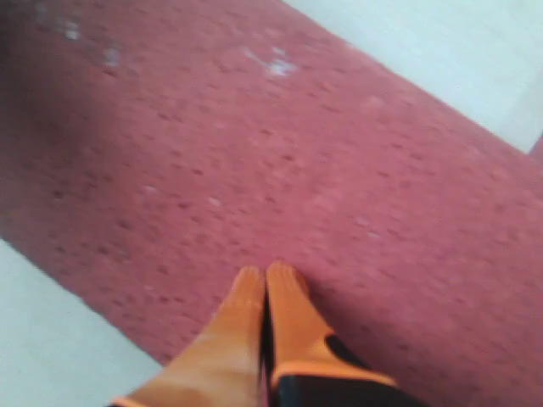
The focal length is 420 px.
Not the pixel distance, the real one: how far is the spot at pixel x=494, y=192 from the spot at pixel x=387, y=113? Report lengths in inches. The distance is about 1.4 inches.
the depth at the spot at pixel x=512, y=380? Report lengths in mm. Maybe 115 millimetres.
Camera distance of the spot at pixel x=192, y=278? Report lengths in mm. The camera is 131 millimetres from the spot at pixel x=192, y=278.
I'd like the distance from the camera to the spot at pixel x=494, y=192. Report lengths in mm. Somewhere near 114 millimetres.
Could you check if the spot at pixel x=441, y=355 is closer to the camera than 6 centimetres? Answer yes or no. No
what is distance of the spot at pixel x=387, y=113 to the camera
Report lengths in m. Maybe 0.118 metres.
